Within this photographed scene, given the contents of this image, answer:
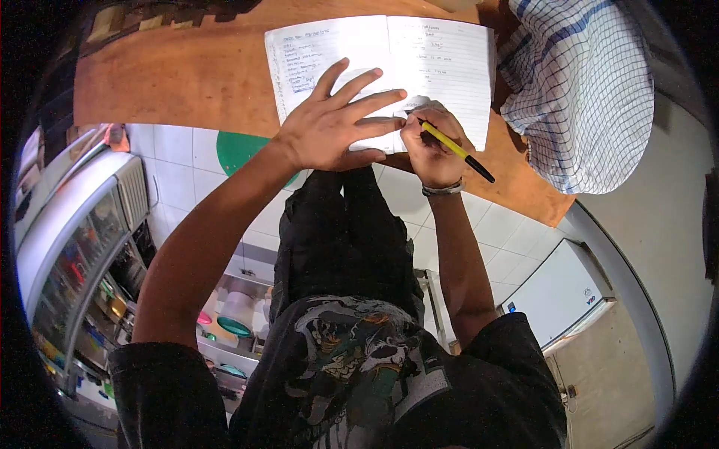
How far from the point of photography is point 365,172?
83.0 cm

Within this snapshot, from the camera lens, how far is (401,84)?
10.37 inches

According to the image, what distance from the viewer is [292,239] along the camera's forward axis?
55.2 cm

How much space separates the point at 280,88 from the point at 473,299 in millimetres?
444

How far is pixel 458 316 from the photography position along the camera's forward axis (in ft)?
1.23

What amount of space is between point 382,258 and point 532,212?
365 mm

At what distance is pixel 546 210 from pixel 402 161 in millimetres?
365

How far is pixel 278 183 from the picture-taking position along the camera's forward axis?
0.27 m

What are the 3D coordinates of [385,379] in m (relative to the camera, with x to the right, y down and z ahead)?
(0.016, 0.145, 0.182)

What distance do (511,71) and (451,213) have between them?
0.25 meters

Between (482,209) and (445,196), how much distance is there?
123.1 centimetres

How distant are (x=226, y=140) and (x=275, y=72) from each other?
575mm

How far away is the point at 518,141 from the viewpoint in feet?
1.02

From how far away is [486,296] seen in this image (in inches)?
13.93

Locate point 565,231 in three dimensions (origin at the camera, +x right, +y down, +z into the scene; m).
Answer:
(1.667, 0.047, 1.417)

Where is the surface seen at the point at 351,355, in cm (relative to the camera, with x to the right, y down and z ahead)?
(-1.9, 14.6, 22.9)

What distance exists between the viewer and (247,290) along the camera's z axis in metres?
1.33

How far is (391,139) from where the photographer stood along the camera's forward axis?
0.32 m
